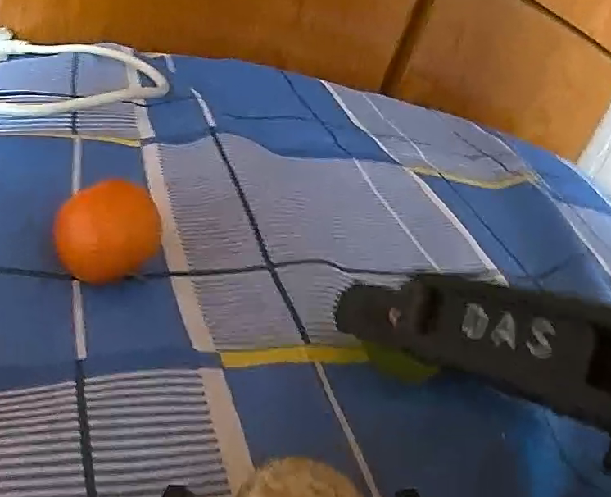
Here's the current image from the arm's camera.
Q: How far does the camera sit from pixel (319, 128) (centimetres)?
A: The camera is 34.8 centimetres from pixel (319, 128).
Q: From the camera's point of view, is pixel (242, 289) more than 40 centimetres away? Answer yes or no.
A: No.
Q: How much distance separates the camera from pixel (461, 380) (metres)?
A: It's 0.185 metres away.
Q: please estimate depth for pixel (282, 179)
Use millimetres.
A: Its depth is about 271 millimetres.
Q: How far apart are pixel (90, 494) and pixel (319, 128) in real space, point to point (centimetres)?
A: Close to 28.8 centimetres.
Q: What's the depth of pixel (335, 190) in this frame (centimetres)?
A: Looks like 28.0 centimetres.
